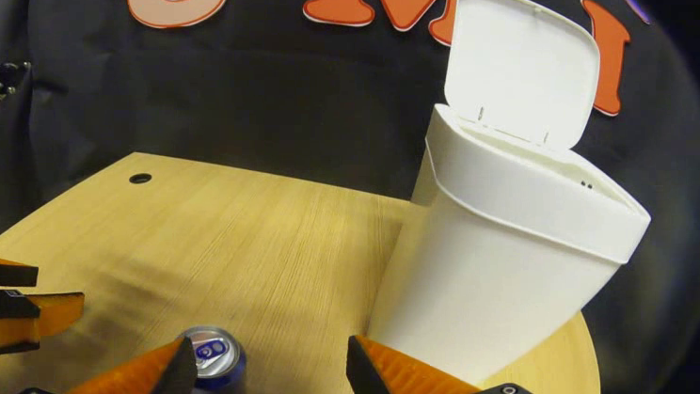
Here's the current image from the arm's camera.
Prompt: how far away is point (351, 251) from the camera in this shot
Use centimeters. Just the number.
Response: 48.9

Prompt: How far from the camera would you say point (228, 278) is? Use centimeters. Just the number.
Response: 38.7

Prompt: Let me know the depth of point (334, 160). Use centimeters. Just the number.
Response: 63.5

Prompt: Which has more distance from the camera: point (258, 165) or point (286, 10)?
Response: point (258, 165)

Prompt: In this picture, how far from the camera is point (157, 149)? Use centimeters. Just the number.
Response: 66.9

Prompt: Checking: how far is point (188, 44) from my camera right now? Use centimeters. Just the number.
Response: 46.8

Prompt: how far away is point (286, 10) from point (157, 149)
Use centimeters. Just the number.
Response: 53.0

